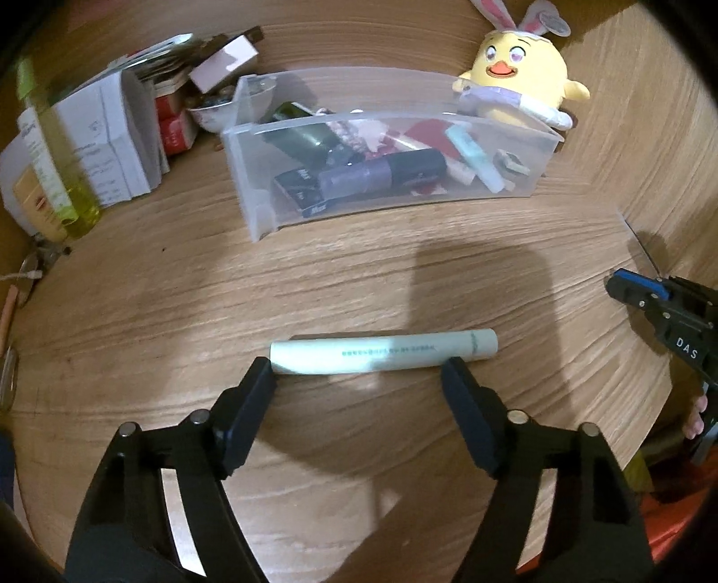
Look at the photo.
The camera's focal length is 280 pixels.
Checking: how far is the surface at (414, 180) from my camera right now? -> 17.4 centimetres
Not the pixel distance, the real one: how far is the surface at (414, 180) from the surface at (401, 164)? -> 1.9 centimetres
Quick one: the surface at (453, 408) or the surface at (401, 164), which is farther out from the camera? -> The surface at (401, 164)
What's the as-the-crow-flies distance from the surface at (309, 222) to the surface at (461, 446)? -> 16.1 centimetres
When you look at this photo, can you tell me which of the two, the surface at (309, 222) or the surface at (440, 447), is positioned farther away from the camera that took it? -> The surface at (309, 222)
Please tell me whether the surface at (358, 526) or the surface at (461, 446) is farther from the camera. -> The surface at (461, 446)
What is the distance between the surface at (358, 526) and the surface at (453, 408), measured point to point? -> 6.6 centimetres
